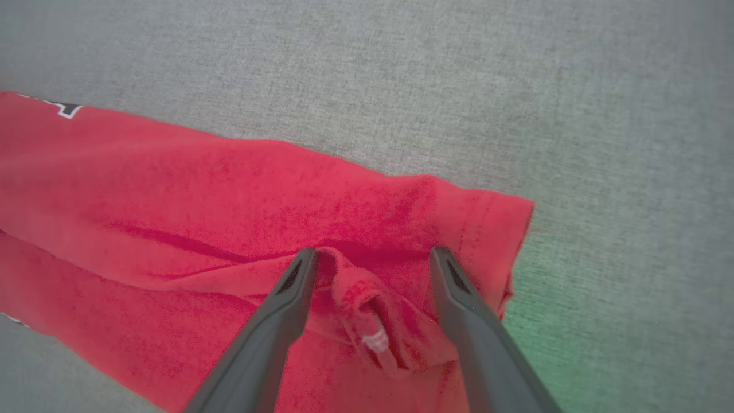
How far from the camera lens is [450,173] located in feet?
0.386

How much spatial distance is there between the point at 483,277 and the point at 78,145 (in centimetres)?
21.0

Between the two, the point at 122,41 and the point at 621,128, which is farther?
the point at 122,41

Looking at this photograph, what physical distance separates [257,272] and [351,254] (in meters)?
0.039

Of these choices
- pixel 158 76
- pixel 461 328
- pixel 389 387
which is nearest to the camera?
pixel 461 328

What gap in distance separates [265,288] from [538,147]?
12.5 cm

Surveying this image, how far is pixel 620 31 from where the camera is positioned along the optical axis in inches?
4.77

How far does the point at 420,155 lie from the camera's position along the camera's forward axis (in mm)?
121

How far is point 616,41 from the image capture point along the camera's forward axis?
12.0 centimetres

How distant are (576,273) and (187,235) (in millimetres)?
161

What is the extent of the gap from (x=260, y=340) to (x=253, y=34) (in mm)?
158

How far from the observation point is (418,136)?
0.123 m

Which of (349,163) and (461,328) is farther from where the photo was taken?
(349,163)

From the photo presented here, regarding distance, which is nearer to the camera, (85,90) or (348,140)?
(348,140)

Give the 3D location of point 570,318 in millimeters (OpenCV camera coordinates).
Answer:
(75, 41, 100)

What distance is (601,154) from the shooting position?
10.9 cm

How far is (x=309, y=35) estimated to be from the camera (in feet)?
0.478

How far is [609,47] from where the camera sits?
0.392 ft

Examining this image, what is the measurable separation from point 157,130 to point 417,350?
0.521 feet

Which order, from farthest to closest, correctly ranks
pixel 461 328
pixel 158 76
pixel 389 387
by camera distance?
1. pixel 158 76
2. pixel 389 387
3. pixel 461 328

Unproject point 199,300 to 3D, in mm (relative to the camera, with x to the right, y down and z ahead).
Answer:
(-75, 42, 127)

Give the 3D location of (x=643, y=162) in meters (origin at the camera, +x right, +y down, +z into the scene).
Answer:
(0.110, -0.018, 0.106)

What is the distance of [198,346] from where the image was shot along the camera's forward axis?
0.123m
